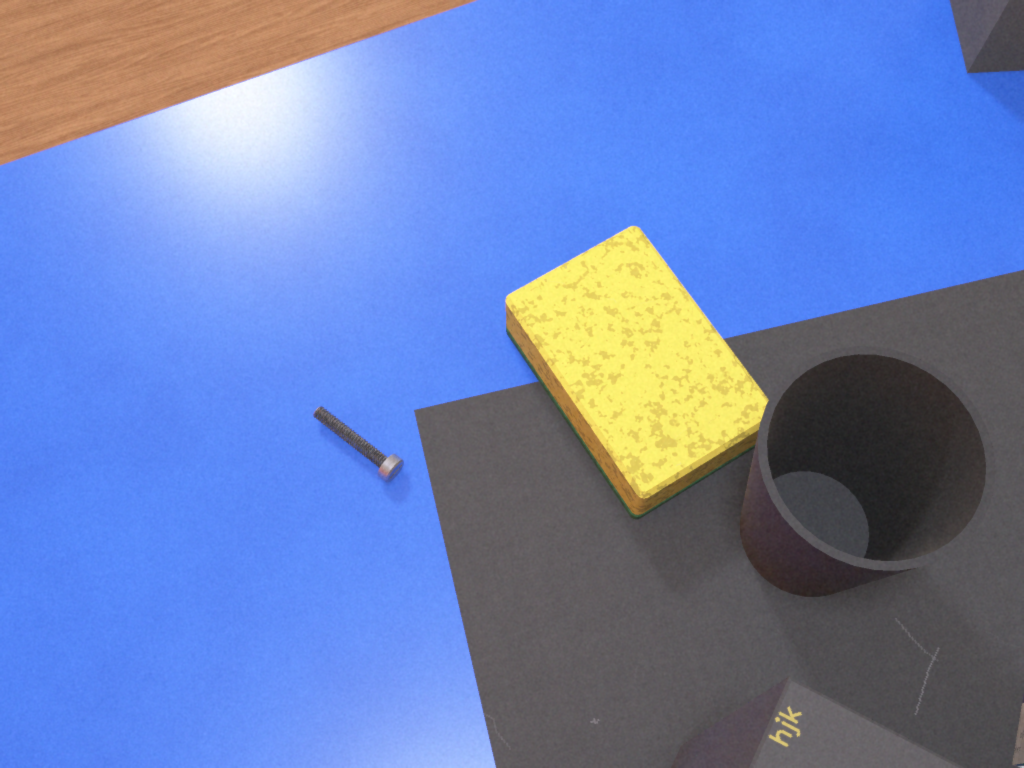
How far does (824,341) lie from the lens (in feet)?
1.643

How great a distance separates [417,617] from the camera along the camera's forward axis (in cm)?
45.9

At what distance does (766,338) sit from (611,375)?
8.3cm

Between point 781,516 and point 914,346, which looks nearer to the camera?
point 781,516

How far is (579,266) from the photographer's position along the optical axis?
47.7 cm

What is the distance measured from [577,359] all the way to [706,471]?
68mm

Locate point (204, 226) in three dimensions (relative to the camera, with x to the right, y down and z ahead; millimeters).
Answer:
(-137, -70, 523)

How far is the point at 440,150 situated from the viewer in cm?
53.8

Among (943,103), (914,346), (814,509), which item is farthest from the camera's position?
(943,103)

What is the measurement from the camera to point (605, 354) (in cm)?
46.3

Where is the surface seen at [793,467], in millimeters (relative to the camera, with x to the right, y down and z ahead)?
(113, 33, 471)

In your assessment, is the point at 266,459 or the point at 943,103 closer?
the point at 266,459

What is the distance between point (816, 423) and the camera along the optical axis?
436mm

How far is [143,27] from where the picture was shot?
5.278 ft

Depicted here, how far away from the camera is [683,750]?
1.382 feet

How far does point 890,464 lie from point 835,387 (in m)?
0.048

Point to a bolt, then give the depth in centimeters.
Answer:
[361, 445], 47.7 centimeters

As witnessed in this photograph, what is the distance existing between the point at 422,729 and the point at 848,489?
7.59 inches
